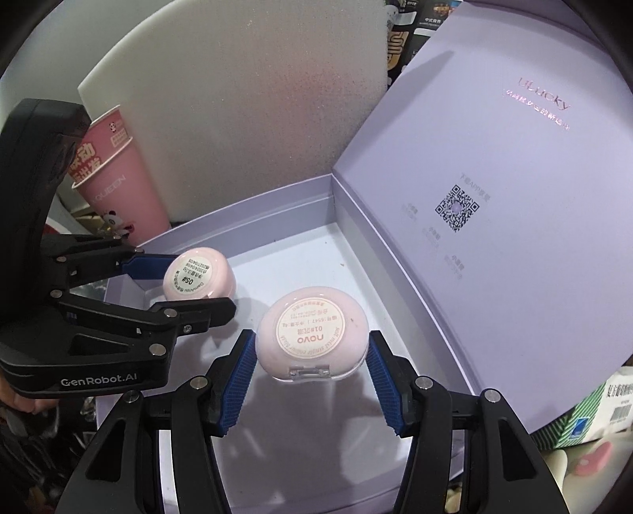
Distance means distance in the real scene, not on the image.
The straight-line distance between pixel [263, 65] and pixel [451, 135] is 0.140 m.
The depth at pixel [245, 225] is 0.207 m.
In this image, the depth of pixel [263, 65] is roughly 0.131 m.
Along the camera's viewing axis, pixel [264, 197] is 0.194 m out.
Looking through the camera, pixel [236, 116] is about 0.168 m away.
